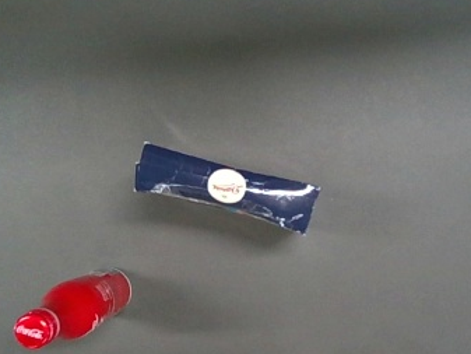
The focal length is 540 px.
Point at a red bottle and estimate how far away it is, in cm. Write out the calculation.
Pixel: (80, 302)
Opposite edges: (63, 283), (80, 335)
Apparent span = √((80 − 63)² + (335 − 283)²) = 55 px
True span ≈ 4.9 cm
Depth = focal length × true span / apparent span = 540 × 4.9 / 55 = 48.1 cm
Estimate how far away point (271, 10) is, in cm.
56.2
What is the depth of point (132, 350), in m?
0.598
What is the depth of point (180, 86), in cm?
57.0
